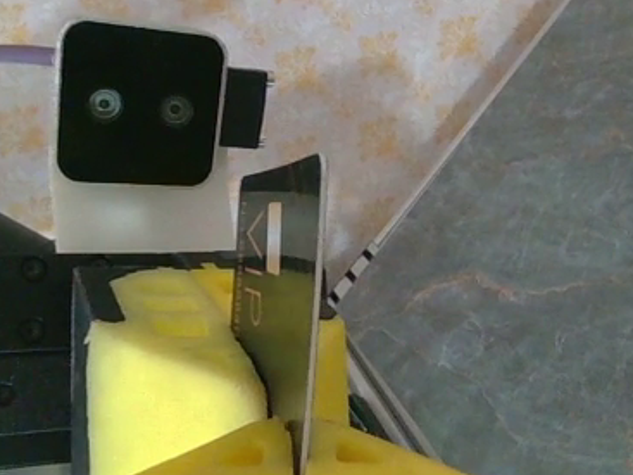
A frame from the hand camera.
As far as I can tell, the point at (501, 23) is 74.3 cm from the camera.
Depth-wise, of the point at (573, 239) and the point at (213, 249), the nearer is the point at (213, 249).
In camera coordinates, the point at (504, 171) has a depth of 60.7 cm.
Seen from the camera, the point at (457, 251) lies at a depth of 59.8 cm.
The point at (552, 75) sits 62.7 cm from the camera.
